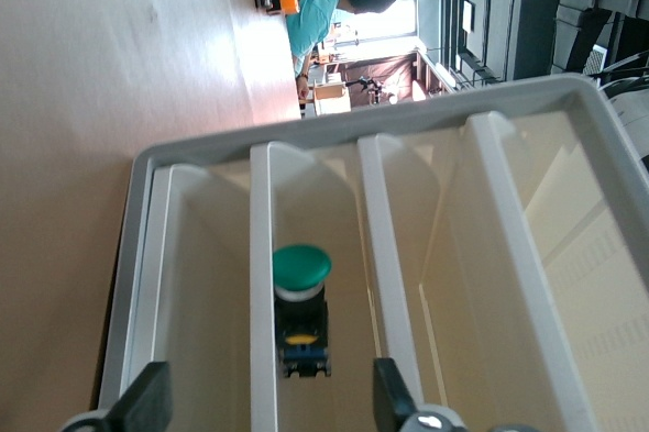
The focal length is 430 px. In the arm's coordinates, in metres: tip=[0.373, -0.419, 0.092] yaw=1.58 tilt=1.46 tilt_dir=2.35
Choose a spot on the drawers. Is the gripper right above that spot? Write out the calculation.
Drawers: at (270, 413)
Spot straight below the gripper: (40, 390)
Offset right in the picture ≈ 0.042 m
Offset up in the picture ≈ -0.003 m
Picture right, in the arm's axes = (cos(yaw), sin(yaw)) = (cos(1.58), sin(1.58)) = (-0.009, 1.000)
Picture up, in the arm's axes = (-sin(yaw), cos(yaw)) = (-1.000, -0.009)
Move = offset right × picture right + offset up × picture up = 0.042 × (-0.009, 1.000) + (-0.003) × (-1.000, -0.009) = (0.003, 0.042) m
New position = tip + move = (0.373, -0.419) + (0.003, 0.042) = (0.376, -0.377) m
Length of the move = √(0.003² + 0.042²) = 0.042 m
Lined up (within 0.02 m)? 0.042 ≥ 0.02, so no
